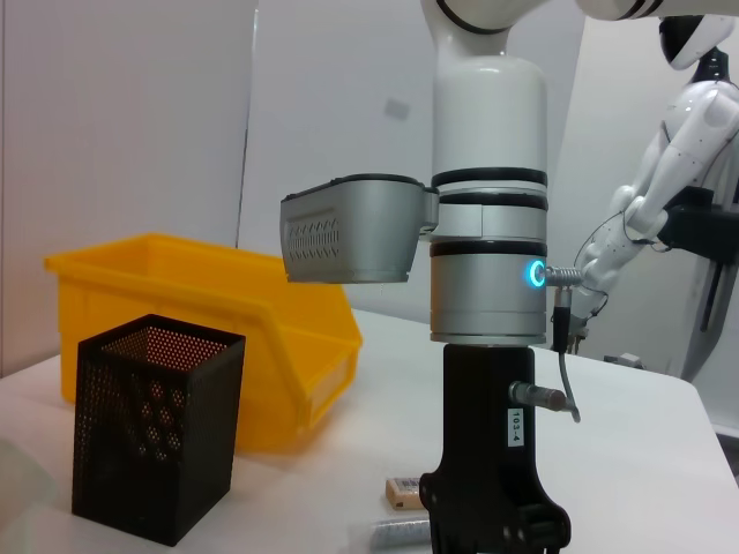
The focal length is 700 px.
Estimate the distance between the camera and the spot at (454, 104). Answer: 35cm
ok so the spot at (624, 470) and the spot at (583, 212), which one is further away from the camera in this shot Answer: The spot at (583, 212)
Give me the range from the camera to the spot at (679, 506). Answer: 53cm
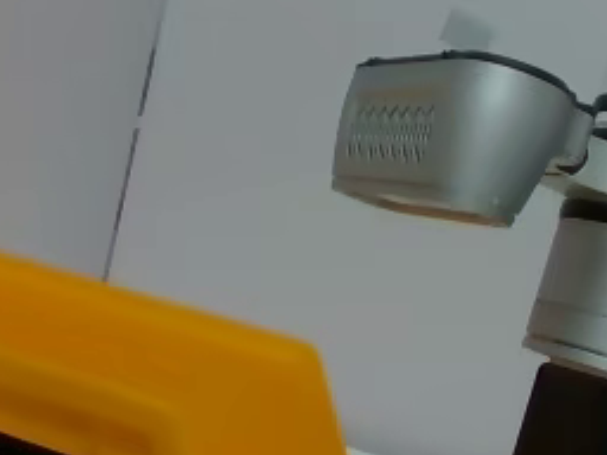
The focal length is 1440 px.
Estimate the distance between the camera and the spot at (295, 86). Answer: 90cm
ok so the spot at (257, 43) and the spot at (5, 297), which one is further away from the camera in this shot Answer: The spot at (257, 43)
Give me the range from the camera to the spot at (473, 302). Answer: 88cm
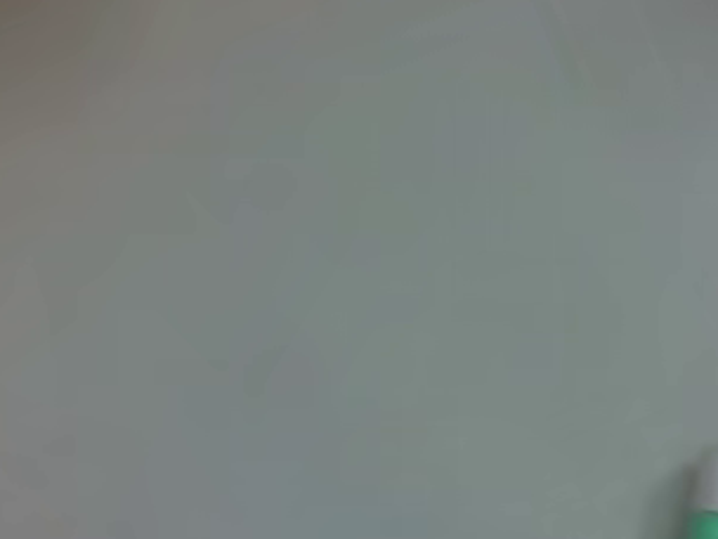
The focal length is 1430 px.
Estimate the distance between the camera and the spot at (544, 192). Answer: 24cm
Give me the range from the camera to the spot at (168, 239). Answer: 24cm
